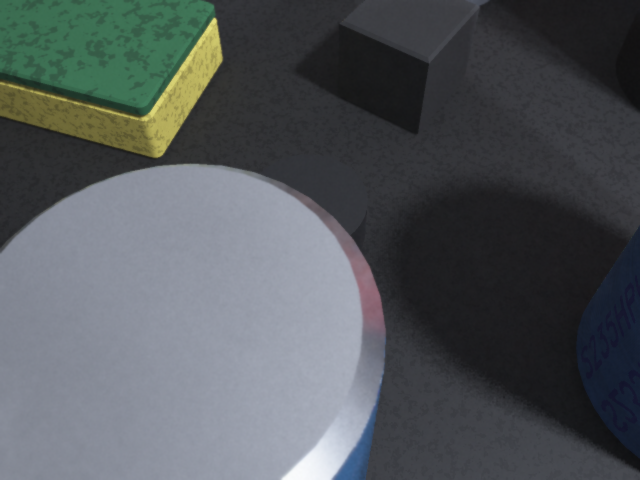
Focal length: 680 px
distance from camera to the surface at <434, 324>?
That's 9.2 in.
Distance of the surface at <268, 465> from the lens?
It's 3.9 in away.
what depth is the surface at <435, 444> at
Around 8.3 in.
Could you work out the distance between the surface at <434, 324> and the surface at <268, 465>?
I'd say 5.6 in.
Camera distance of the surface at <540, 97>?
Roughly 11.6 in.
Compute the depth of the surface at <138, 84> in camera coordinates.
Depth: 10.1 in.
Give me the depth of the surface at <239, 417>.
About 4.0 in.
